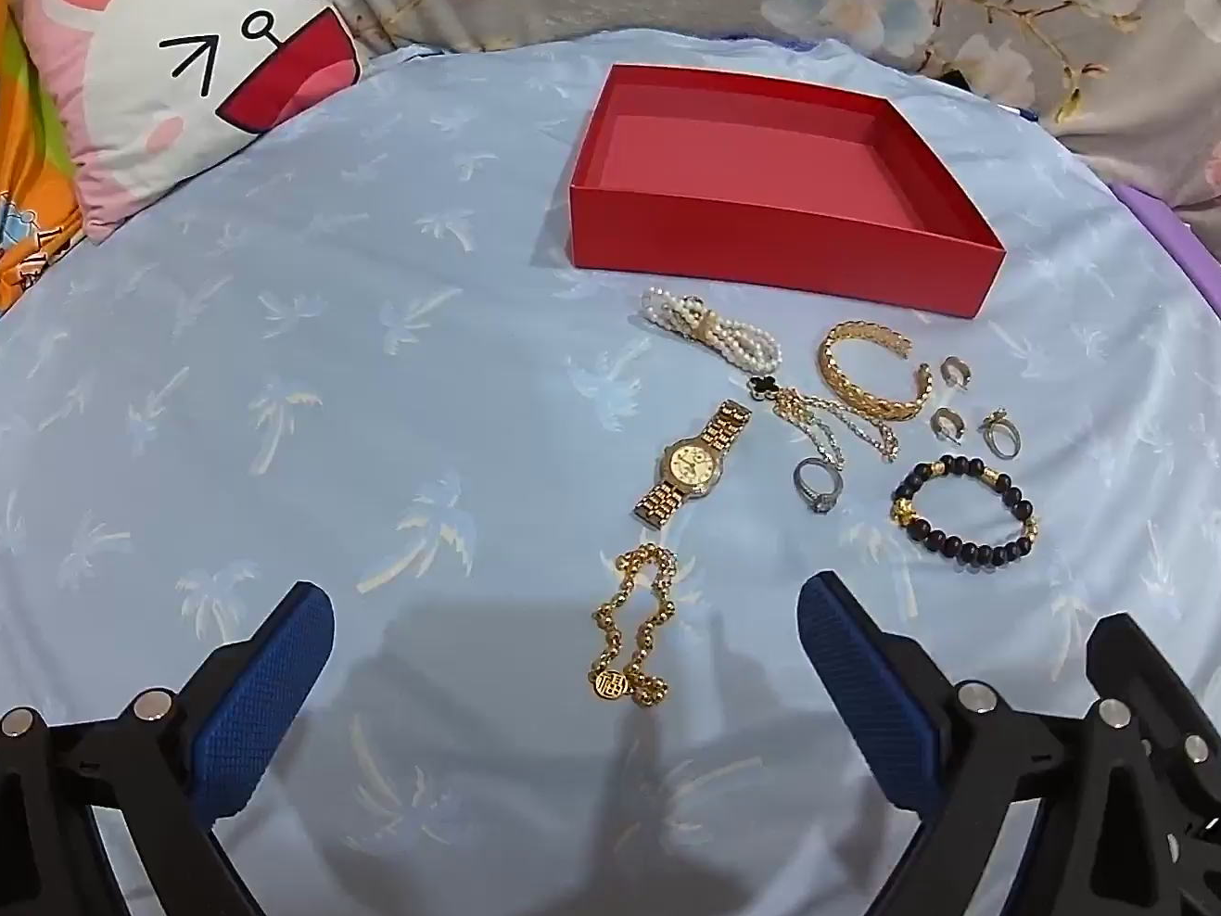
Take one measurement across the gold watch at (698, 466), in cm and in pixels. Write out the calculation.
Actual span ≈ 2.2 cm
Edge pixels: (666, 449), (717, 477)
Span in pixels = √((717 - 666)² + (477 - 449)²) = 58 px
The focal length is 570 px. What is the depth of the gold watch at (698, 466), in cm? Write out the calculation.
Distance from the camera = focal length × actual span / span in pixels = 570 × 2.2 / 58 = 21.6 cm
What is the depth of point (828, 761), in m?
0.140
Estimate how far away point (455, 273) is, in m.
0.302
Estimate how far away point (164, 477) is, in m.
0.219
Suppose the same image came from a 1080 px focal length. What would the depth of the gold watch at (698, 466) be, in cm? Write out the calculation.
Distance from the camera = focal length × actual span / span in pixels = 1080 × 2.2 / 58 = 41.0 cm
